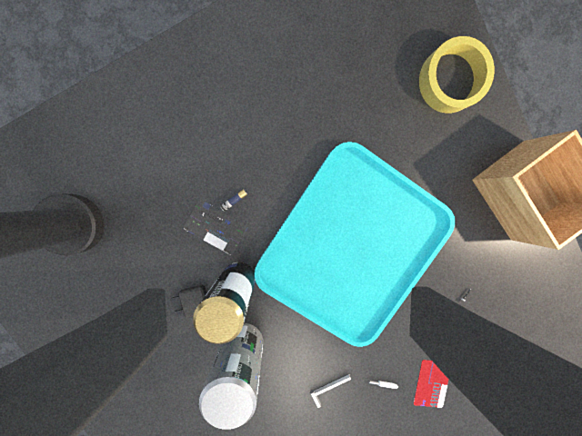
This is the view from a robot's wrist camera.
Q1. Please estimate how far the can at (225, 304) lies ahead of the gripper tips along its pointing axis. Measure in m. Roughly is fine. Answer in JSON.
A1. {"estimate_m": 0.15}

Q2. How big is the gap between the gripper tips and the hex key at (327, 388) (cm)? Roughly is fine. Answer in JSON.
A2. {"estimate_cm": 40}

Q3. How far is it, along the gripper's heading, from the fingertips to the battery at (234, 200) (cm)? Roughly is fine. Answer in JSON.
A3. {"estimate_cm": 27}

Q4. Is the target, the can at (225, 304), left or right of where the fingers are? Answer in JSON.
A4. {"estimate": "left"}

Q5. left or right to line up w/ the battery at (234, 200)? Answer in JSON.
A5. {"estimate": "left"}

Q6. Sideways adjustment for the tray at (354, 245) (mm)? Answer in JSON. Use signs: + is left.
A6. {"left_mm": -105}

